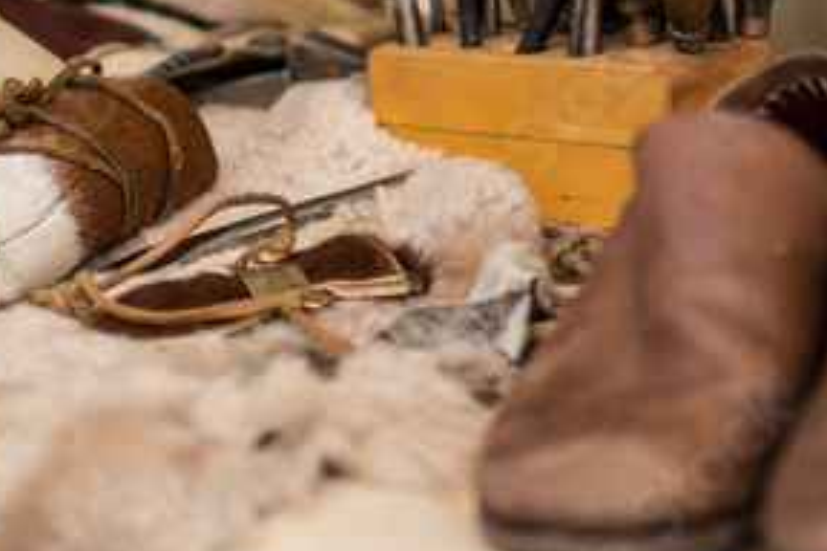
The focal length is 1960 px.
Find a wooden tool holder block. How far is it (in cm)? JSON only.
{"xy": [549, 110], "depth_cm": 95.1}
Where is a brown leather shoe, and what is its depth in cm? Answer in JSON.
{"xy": [687, 328], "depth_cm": 65.3}
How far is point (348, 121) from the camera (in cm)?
102.7
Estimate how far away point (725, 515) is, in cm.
64.4
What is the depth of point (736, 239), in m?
0.660
